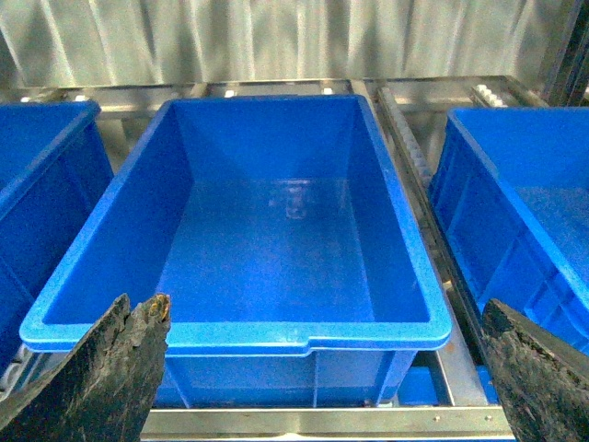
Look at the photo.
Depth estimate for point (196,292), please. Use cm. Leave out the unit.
54.0
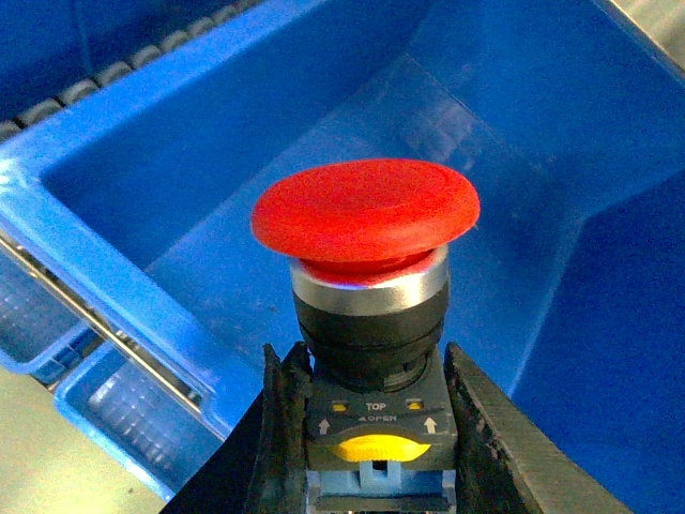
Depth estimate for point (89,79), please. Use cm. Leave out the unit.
37.7
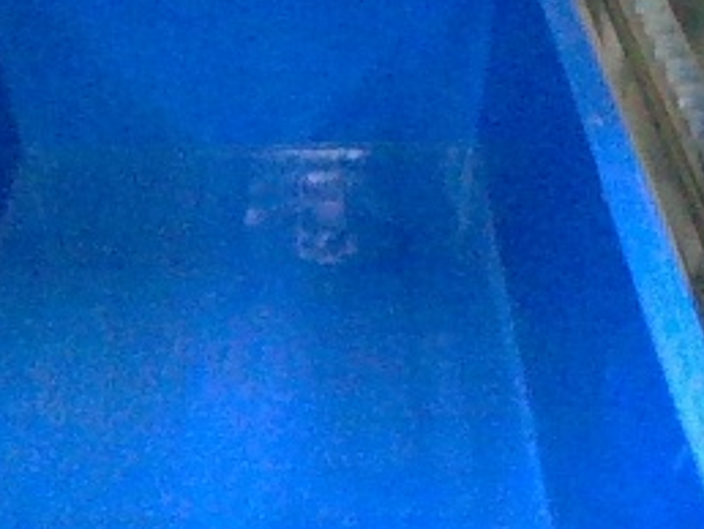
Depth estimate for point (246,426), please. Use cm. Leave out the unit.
56.4
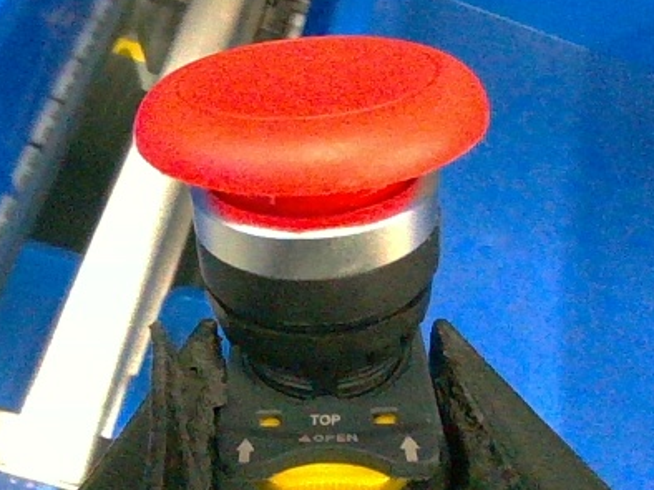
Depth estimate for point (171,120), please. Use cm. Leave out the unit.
7.1
